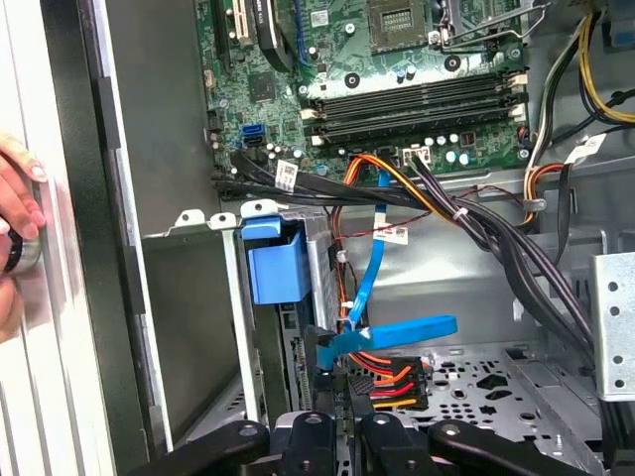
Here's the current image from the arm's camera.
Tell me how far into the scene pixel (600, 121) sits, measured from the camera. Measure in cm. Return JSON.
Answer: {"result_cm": 25.4}
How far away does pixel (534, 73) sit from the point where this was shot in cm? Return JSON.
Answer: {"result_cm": 28.9}
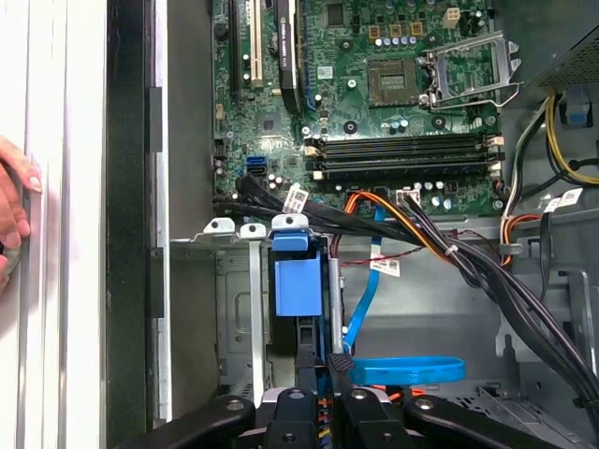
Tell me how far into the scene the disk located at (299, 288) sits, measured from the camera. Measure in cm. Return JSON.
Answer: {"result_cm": 17.4}
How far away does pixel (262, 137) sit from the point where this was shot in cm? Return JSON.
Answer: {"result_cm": 32.5}
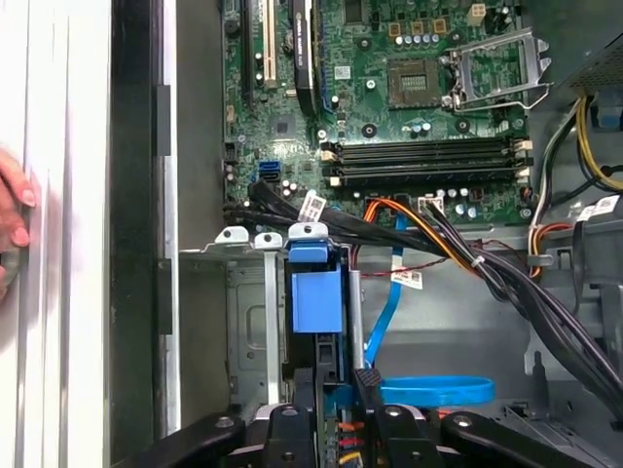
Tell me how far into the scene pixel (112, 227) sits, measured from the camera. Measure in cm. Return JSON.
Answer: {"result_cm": 16.0}
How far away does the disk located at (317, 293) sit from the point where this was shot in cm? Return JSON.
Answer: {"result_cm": 16.9}
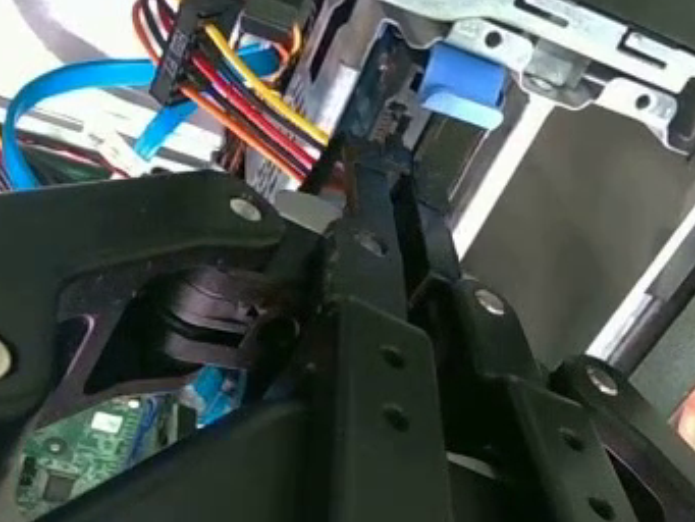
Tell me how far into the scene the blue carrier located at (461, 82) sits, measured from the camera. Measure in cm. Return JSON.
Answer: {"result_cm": 16.1}
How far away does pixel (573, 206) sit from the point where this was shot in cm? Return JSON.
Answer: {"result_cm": 25.3}
